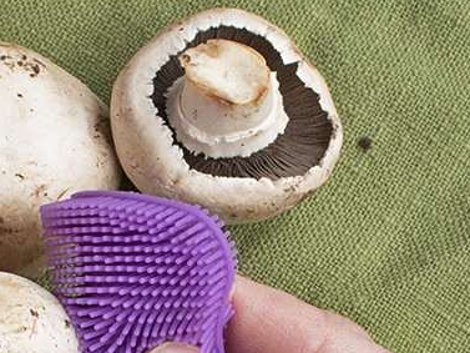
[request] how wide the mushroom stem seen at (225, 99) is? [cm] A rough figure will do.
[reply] 3 centimetres
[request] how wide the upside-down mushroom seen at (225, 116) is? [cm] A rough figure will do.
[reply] 6 centimetres
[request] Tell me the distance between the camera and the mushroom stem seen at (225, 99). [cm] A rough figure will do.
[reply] 37 centimetres
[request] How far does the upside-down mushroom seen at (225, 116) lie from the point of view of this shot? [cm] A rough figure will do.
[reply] 38 centimetres
